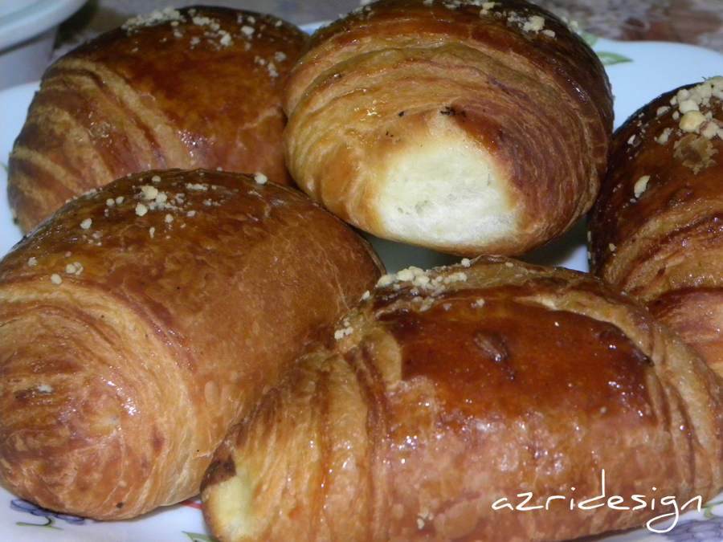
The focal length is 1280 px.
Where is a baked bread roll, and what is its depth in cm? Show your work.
Position in the image: (155, 105)
Endpoints: (10, 163), (304, 42)
Span in the image = sqrt((304 - 10)^2 + (163 - 42)^2) = 318 px
Physical span: about 9.5 cm
Depth = focal length * physical span / span in the image = 1280 * 9.5 / 318 = 38.2 cm
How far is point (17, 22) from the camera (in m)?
0.453
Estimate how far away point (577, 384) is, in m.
0.290
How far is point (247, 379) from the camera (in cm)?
31.4
